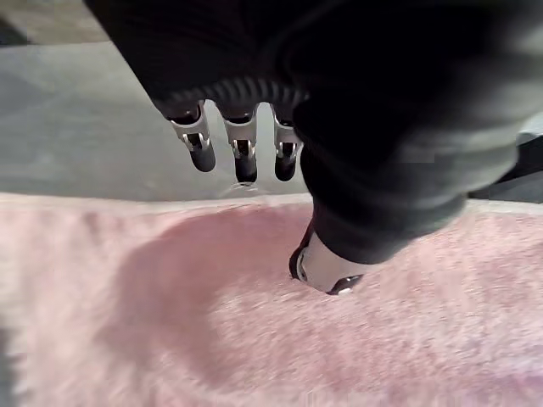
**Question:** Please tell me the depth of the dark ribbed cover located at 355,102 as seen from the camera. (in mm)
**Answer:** Approx. 53 mm

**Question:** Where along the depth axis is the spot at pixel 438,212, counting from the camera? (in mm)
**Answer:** Approx. 66 mm

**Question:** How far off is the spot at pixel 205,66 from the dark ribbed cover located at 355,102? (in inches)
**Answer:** Approx. 1.8 in

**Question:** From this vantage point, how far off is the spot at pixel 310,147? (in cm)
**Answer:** Approx. 6.7 cm

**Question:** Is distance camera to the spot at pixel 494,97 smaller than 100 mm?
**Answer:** Yes

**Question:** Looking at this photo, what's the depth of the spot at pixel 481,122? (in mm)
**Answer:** Approx. 49 mm

